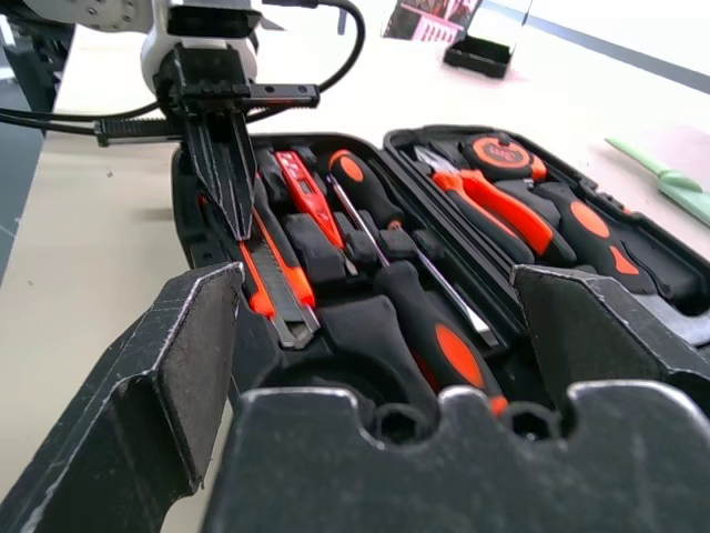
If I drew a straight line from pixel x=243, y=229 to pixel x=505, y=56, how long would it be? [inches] 23.8 inches.
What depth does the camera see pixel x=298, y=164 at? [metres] 0.293 metres.
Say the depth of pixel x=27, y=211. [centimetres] 24.9 centimetres.
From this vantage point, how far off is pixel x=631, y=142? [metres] 0.517 metres.
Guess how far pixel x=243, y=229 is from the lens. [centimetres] 21.7 centimetres.
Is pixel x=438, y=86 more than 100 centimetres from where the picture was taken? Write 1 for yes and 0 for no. 0
